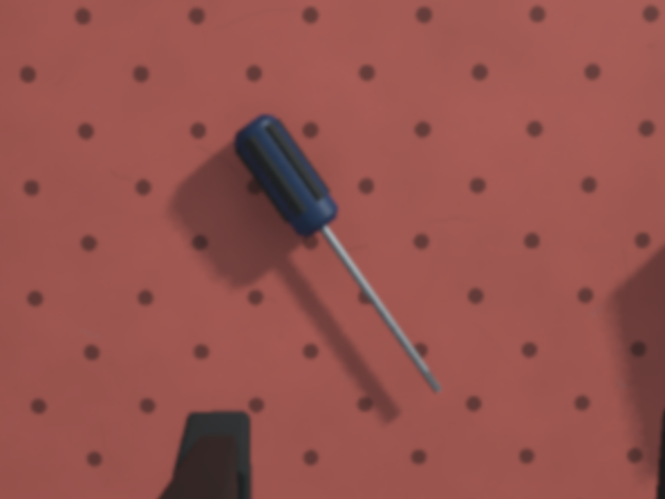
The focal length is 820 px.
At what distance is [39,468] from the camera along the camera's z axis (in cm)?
34.5

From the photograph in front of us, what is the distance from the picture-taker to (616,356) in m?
0.361

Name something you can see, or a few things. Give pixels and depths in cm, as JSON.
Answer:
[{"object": "screwdriver", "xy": [305, 204], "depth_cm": 32.5}]

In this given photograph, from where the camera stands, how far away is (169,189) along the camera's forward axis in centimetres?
34.1

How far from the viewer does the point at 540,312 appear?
0.357 m

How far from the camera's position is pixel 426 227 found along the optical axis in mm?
351

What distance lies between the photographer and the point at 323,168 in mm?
345

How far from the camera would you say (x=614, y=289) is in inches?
14.14

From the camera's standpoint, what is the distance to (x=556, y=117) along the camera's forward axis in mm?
351
